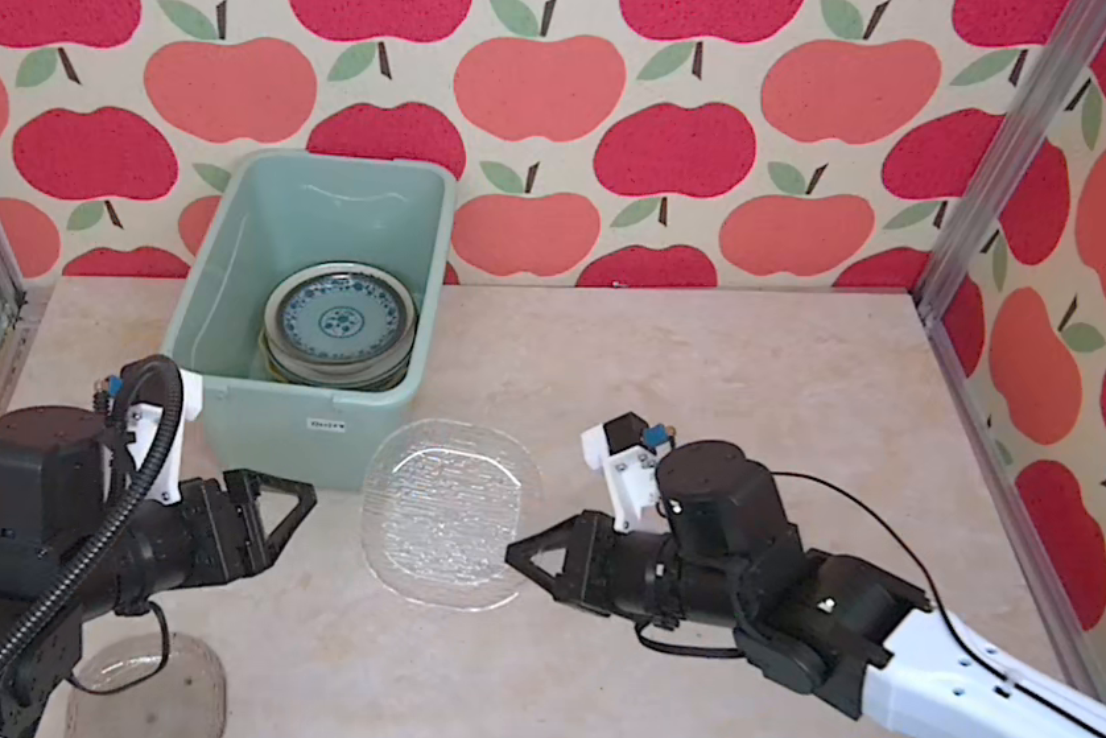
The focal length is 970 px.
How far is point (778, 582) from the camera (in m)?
0.594
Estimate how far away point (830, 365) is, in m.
1.166
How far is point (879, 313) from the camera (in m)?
1.223
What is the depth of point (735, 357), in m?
1.171
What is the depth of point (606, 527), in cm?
67.5
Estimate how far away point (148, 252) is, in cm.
122.8
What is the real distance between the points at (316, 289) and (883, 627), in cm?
77.1
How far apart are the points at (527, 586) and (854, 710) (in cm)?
44.4
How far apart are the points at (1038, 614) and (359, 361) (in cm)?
74.1
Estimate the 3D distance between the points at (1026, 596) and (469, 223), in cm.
71.8
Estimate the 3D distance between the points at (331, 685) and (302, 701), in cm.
3.3
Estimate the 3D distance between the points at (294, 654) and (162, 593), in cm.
37.1
